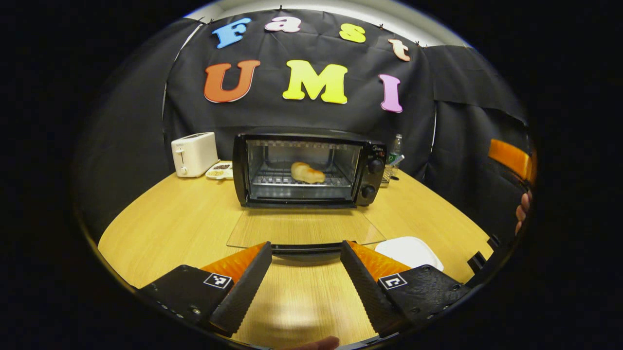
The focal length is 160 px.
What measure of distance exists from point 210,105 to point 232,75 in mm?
218

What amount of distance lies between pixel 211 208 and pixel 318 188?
26.2 centimetres

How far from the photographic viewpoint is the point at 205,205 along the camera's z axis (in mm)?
317

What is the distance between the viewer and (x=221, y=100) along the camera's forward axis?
60.5 cm

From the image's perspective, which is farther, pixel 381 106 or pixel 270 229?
pixel 381 106

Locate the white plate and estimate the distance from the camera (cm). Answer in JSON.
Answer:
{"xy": [409, 252], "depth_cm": 21.3}

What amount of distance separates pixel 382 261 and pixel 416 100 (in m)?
1.091

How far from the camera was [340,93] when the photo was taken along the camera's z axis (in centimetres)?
70.9

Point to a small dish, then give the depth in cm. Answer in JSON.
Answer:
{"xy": [220, 169], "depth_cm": 50.3}

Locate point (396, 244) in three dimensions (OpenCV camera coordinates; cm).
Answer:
(16.5, 14.2, 23.7)

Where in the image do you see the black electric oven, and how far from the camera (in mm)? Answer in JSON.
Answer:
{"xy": [370, 169], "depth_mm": 312}

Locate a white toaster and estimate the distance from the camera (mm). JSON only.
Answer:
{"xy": [193, 153], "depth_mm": 418}

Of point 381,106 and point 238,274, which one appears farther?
point 381,106

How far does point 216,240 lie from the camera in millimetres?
223

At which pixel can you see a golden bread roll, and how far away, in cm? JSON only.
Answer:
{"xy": [308, 173], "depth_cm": 34.9}

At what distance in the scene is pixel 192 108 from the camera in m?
0.568

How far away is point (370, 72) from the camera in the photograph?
2.181 ft

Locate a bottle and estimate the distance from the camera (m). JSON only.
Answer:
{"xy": [395, 148], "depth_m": 0.603}

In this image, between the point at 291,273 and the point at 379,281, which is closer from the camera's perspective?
the point at 379,281

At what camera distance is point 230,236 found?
242 mm

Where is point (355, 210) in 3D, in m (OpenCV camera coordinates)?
(0.110, 0.089, 0.361)

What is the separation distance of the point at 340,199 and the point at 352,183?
0.162ft

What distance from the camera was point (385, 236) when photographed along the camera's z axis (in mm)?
271
